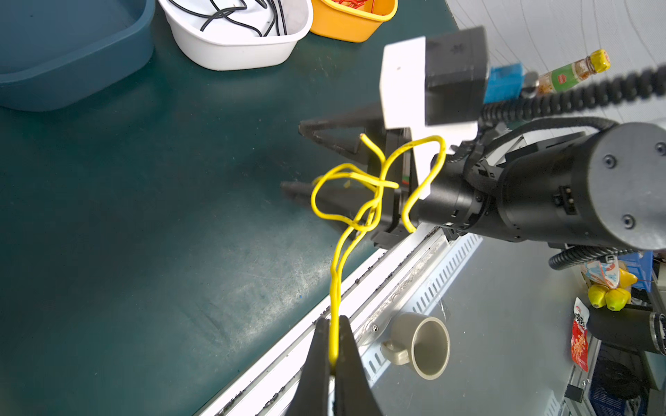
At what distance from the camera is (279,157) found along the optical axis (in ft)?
1.00

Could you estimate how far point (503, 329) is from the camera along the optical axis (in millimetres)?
447

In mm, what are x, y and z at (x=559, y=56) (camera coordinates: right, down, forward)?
(492, -285, 494)

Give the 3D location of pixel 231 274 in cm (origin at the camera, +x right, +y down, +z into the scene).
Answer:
(-10.8, 7.7, 25.9)

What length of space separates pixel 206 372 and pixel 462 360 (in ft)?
1.27

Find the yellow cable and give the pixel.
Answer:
(334, 284)

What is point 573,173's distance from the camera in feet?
0.40

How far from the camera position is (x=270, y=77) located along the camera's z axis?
0.32 m

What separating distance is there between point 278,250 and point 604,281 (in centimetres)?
82.2

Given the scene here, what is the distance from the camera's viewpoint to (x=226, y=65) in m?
0.27

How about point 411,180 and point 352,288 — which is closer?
point 411,180

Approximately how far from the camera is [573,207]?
12.0 cm

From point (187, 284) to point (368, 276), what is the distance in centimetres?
22.6

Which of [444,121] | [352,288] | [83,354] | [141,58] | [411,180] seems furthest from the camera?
[352,288]

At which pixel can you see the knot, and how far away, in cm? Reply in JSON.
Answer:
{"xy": [374, 213], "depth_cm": 15.1}

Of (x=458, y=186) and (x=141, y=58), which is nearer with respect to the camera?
(x=458, y=186)

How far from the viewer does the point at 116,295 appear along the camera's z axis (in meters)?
0.21

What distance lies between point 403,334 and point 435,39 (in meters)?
0.31

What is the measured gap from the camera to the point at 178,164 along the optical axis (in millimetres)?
253
